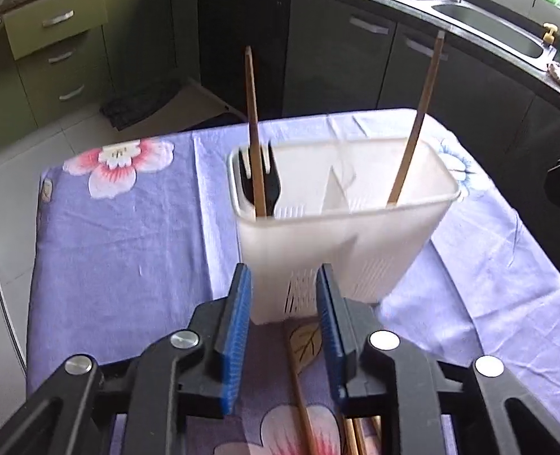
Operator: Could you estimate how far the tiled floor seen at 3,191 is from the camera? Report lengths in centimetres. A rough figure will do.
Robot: roughly 126 cm
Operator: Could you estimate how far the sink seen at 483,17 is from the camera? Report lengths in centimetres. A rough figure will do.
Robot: roughly 86 cm
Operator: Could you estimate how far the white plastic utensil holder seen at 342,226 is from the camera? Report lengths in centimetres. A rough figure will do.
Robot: roughly 19 cm
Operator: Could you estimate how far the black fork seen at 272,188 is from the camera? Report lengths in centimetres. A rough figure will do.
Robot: roughly 23 cm
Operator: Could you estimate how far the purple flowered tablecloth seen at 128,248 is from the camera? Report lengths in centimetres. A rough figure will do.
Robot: roughly 34 cm
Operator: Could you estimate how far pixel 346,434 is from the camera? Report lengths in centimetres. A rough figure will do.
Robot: roughly 24 cm
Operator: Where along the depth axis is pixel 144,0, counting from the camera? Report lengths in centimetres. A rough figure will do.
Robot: roughly 134 cm
